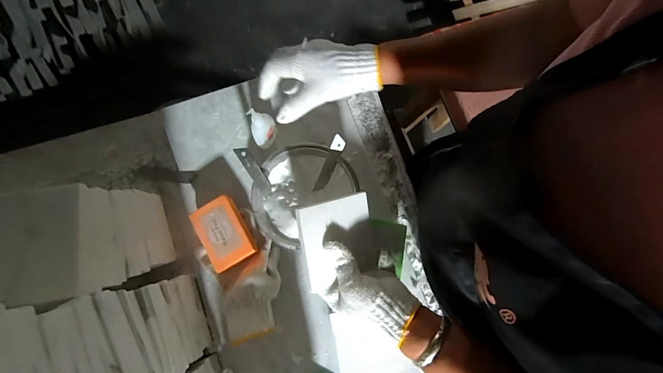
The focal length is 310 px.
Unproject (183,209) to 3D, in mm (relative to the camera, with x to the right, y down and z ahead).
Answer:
(-223, 35, 468)

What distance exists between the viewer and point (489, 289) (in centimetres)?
21.7

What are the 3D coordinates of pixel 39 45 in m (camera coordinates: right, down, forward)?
(-1.042, -0.501, 1.107)

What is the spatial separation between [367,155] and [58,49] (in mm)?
1325

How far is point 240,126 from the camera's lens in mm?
494

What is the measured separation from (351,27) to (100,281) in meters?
1.492

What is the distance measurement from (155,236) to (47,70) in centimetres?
124.7

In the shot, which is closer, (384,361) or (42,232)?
(42,232)

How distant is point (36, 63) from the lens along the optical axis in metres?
1.145

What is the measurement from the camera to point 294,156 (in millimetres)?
462

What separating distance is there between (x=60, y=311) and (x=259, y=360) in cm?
27.8

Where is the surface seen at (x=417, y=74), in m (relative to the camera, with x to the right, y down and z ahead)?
(0.100, -0.130, 0.360)

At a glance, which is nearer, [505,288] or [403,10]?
[505,288]

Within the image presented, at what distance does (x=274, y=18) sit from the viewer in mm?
1467

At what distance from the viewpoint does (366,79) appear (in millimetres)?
360

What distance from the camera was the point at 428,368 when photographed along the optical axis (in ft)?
1.063

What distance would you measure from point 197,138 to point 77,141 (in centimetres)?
19.2

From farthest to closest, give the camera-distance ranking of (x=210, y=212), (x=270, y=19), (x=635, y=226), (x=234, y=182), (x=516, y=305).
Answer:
(x=270, y=19), (x=234, y=182), (x=210, y=212), (x=516, y=305), (x=635, y=226)

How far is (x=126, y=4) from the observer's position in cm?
113.5

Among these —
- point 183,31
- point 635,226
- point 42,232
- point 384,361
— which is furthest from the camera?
point 183,31

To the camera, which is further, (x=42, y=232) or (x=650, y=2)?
(x=42, y=232)

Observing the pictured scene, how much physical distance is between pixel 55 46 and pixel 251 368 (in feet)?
4.492

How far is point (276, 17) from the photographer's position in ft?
4.823
